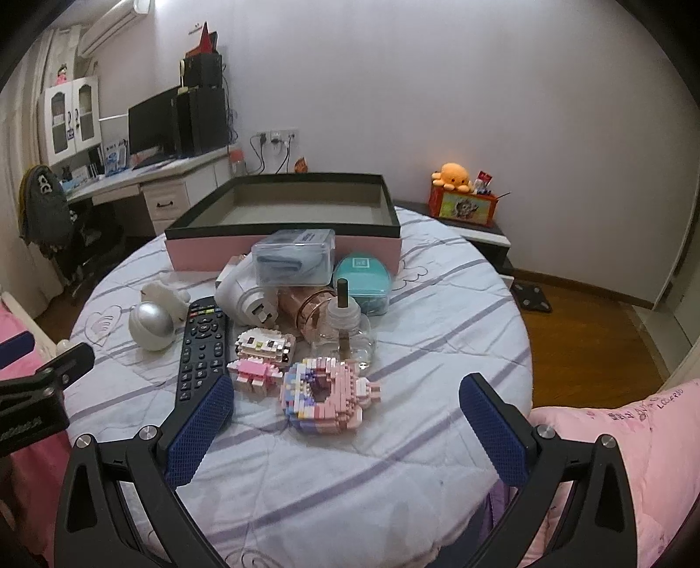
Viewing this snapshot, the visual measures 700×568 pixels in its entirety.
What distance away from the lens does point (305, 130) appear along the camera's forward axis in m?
1.246

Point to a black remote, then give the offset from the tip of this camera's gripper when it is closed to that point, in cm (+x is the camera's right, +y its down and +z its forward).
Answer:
(201, 349), offset (-11.8, 0.5, 6.8)

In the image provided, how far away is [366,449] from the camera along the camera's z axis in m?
0.149

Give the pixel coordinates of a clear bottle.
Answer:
(345, 331)

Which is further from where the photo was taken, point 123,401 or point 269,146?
point 269,146

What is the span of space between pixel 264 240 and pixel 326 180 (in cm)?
29.9

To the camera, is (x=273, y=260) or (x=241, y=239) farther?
(x=241, y=239)

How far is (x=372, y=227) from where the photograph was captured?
0.266 m

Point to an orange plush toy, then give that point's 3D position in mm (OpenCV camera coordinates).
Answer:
(453, 174), at (513, -591, 1105)

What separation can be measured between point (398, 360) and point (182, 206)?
1.248 meters

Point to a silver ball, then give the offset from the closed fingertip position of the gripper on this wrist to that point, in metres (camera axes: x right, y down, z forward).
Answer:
[151, 326], offset (-0.168, -0.013, 0.059)

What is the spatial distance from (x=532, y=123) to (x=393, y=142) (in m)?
0.830

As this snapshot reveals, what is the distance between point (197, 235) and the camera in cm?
27.4

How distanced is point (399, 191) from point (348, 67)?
757mm

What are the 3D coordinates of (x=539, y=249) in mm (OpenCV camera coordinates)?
(1289, -333, 1424)

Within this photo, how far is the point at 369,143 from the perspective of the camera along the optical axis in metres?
1.254

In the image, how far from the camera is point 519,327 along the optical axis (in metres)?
0.235

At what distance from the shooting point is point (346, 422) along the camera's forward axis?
0.151 metres

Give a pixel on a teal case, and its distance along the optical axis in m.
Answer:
(362, 284), 0.236 m

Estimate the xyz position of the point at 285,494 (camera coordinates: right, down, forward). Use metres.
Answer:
(-0.035, 0.113, 0.124)

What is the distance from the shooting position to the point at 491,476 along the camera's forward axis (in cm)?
12.7

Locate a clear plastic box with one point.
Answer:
(295,258)

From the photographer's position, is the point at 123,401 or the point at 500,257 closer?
the point at 123,401
